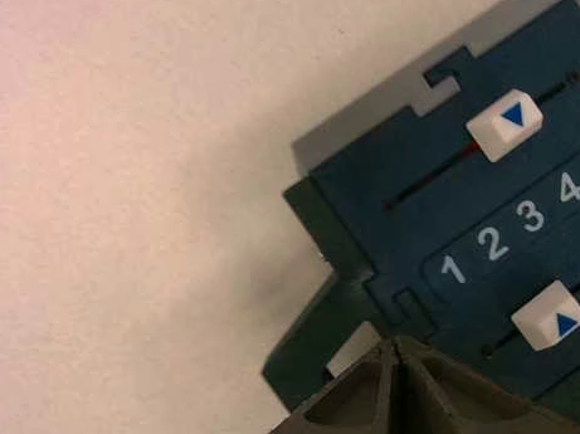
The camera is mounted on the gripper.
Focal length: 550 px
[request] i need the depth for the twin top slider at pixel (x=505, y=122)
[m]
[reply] 0.153
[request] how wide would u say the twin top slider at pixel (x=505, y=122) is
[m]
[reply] 0.019
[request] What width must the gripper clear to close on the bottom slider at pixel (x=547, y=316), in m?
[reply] 0.018
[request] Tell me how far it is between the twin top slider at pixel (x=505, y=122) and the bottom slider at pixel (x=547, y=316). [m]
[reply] 0.057
